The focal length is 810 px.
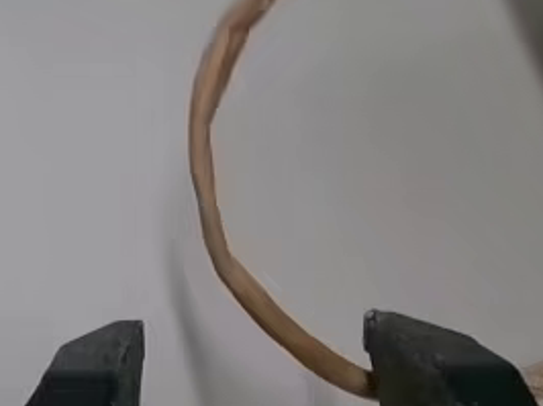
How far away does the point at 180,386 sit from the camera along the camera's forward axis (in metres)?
0.13

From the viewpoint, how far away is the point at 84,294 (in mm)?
129

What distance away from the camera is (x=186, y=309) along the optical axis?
132mm

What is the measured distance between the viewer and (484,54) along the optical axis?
0.575 feet

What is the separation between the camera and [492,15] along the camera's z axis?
7.13 inches

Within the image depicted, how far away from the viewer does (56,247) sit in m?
0.13

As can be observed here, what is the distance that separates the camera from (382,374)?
9.5 centimetres
